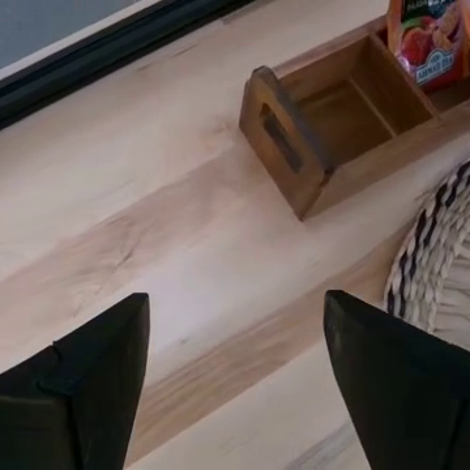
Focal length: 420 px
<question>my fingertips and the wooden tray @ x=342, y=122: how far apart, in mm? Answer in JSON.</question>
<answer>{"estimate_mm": 206}</answer>
